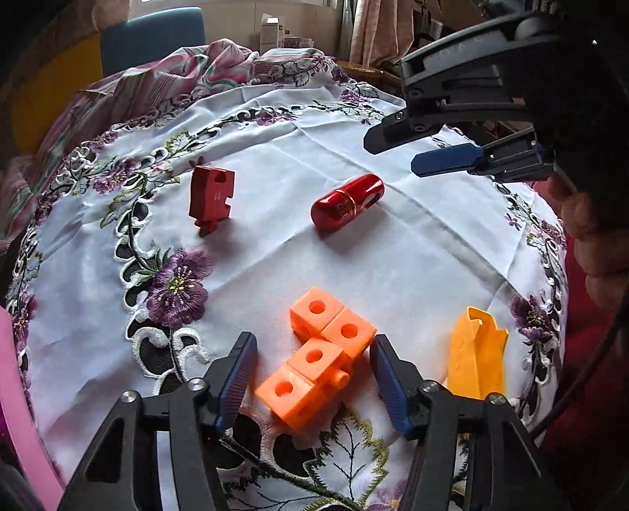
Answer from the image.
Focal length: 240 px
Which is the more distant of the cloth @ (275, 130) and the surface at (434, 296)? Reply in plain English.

Between the cloth @ (275, 130) and the surface at (434, 296), the more distant from the lens is the cloth @ (275, 130).

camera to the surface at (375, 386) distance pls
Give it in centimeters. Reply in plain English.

The camera is separated from the surface at (375, 386) by 11 cm.

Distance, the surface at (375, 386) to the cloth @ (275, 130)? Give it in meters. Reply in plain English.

The real-world distance between the surface at (375, 386) and the cloth @ (275, 130) is approximately 0.29 m.

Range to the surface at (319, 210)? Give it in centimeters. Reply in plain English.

The surface at (319, 210) lies at roughly 16 cm from the camera.

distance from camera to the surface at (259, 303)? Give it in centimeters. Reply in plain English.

The surface at (259, 303) appears at a camera distance of 14 cm.

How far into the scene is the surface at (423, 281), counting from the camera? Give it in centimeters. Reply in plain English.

The surface at (423, 281) lies at roughly 15 cm from the camera.

